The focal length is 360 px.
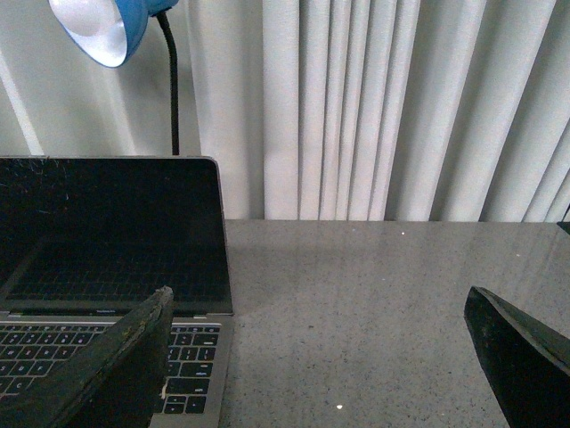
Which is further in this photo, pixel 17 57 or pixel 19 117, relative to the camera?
pixel 19 117

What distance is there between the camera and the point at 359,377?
36.5 cm

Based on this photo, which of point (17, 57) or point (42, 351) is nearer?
point (42, 351)

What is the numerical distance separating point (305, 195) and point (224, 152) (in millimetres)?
153

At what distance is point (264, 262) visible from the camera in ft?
1.736

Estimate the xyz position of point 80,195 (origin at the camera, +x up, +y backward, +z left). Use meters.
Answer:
(0.021, -0.323, 0.188)

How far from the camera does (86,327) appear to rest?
0.411m

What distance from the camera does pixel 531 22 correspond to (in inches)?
17.72

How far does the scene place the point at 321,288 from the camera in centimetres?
48.0

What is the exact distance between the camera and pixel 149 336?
0.269ft

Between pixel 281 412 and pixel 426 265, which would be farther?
pixel 426 265

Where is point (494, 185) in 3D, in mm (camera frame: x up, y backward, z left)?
(59, -620, -369)

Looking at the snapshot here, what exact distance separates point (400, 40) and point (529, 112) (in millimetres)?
246

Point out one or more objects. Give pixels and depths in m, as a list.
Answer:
- blue desk lamp (107,28): 0.354 m

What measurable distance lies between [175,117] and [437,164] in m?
0.413

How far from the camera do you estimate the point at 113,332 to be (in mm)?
75

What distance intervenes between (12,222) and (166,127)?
0.916 feet

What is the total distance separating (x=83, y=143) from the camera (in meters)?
0.592
